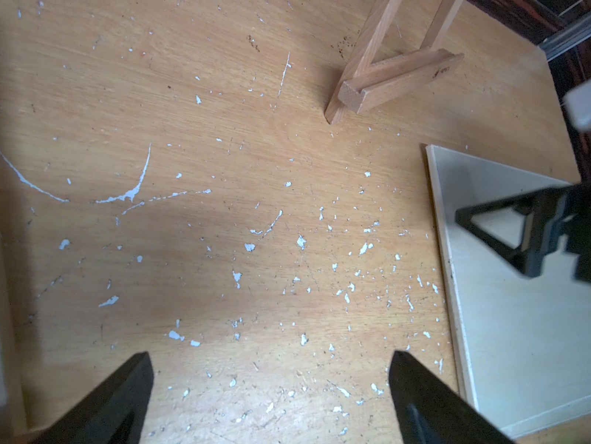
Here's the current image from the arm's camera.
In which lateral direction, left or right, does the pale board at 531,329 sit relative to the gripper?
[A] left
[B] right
B
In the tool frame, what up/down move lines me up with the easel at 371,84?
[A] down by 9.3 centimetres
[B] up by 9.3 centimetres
B
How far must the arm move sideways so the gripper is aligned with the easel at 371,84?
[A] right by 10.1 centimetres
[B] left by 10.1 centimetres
A
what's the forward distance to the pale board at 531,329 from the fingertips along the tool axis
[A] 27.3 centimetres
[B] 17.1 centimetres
B
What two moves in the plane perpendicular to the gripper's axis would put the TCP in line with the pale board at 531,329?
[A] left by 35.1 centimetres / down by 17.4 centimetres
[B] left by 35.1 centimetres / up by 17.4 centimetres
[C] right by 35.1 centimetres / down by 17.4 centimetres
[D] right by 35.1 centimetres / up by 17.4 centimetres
C
